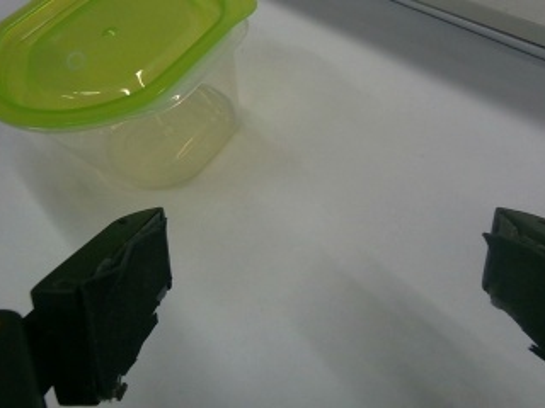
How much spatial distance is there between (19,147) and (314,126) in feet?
0.547

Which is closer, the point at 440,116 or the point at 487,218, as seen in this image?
the point at 487,218

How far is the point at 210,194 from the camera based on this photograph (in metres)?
0.174

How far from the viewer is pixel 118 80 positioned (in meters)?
0.137

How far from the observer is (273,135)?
0.186 m

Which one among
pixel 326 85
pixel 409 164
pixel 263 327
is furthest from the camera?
pixel 326 85

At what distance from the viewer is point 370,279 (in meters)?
0.139

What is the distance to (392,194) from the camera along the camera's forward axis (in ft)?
0.513

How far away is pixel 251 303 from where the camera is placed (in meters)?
0.144

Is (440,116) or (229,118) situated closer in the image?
(440,116)

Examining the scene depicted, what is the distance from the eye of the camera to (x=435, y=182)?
155 millimetres

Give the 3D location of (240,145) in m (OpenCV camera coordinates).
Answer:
(-0.016, -0.029, 0.187)

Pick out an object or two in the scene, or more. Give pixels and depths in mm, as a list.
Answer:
- container (116, 80): 137 mm

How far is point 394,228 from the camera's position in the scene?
0.485 feet

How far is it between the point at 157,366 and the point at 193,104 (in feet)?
0.444

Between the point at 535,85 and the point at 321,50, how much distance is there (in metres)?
0.113

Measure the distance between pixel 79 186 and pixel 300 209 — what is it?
0.115m

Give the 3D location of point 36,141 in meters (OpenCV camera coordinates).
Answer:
(-0.133, -0.035, 0.215)
